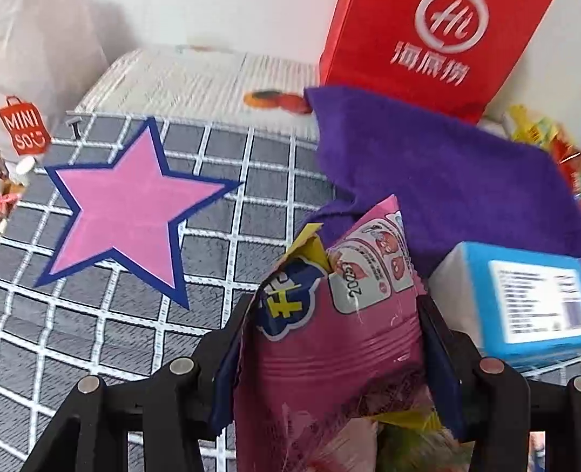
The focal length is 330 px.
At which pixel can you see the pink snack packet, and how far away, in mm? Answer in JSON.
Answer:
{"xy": [336, 344], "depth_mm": 81}

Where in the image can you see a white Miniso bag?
[34, 63]

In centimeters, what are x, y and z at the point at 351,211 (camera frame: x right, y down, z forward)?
(4.2, -1.7, 22.7)

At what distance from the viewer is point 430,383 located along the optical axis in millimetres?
84

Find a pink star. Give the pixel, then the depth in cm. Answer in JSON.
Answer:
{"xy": [126, 215], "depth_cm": 24.3}

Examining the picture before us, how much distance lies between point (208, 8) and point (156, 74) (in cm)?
12.2

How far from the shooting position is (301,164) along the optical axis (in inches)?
12.00

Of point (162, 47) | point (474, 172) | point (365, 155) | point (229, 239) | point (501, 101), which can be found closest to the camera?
point (229, 239)

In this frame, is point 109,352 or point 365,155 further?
point 365,155

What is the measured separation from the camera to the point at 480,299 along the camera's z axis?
0.614 ft

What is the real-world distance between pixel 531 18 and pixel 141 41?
531 millimetres

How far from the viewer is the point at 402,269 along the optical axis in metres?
0.10

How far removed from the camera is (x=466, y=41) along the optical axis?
11.27 inches

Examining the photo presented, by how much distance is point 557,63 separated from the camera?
1.255ft

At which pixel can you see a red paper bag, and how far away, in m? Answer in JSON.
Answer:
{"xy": [439, 20], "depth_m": 0.273}

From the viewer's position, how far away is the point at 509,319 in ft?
0.59

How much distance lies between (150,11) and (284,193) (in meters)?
0.36

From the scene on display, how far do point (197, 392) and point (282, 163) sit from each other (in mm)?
249

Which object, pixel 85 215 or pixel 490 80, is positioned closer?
pixel 85 215

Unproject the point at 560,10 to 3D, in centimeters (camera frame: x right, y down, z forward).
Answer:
(42.1, -36.3, 30.1)

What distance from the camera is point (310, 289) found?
85 millimetres
